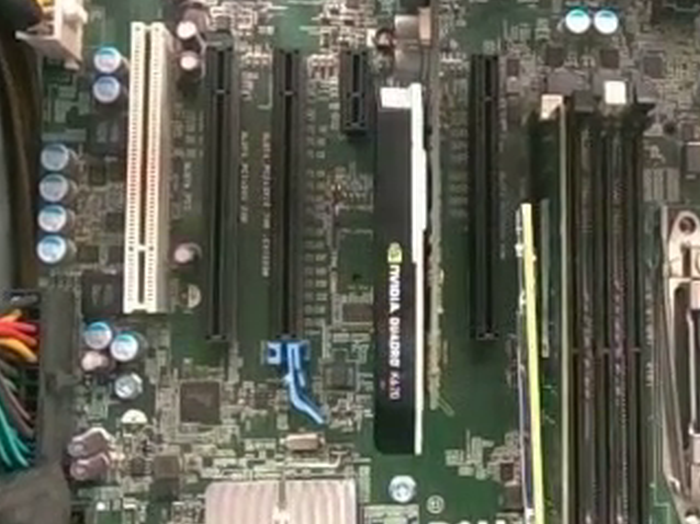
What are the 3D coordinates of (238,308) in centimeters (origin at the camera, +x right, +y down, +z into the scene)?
(-3.3, 1.4, 27.5)

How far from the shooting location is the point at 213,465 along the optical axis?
10.76 inches

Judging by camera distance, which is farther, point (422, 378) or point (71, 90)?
point (71, 90)

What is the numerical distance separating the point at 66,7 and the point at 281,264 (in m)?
0.096

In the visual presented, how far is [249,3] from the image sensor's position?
281 millimetres

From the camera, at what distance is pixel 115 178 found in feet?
0.909

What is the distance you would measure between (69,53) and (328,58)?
7.6 cm

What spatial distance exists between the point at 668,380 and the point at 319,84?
0.478 feet

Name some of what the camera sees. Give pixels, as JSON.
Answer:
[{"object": "stick", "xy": [534, 391]}]

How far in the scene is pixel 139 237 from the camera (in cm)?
26.3

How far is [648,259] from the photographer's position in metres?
0.274

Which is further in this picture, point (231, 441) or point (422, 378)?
point (231, 441)

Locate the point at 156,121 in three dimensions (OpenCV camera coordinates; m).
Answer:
(-0.055, -0.041, 0.265)

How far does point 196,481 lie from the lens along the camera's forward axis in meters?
0.273

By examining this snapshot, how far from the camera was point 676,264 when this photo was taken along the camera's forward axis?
0.273 meters

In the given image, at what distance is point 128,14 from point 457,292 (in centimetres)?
13.4

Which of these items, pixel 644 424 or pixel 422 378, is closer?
pixel 422 378

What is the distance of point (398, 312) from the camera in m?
0.205
